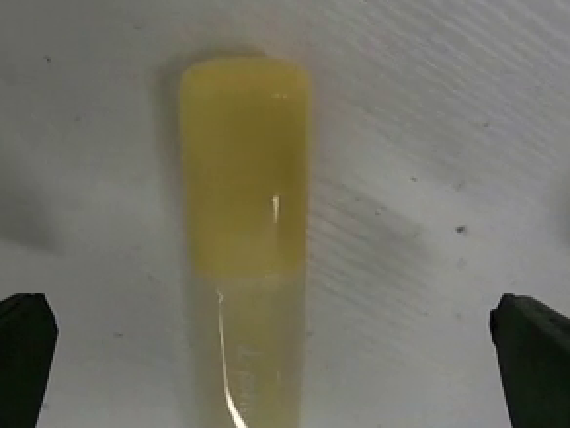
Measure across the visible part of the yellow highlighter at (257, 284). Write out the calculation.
Real span ≈ 2.3 cm
Edges: (194, 284), (303, 284)
Span in the image = 303 - 194 = 109 px
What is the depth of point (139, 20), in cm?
13.9
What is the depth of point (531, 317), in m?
0.129
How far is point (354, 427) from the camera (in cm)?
19.7
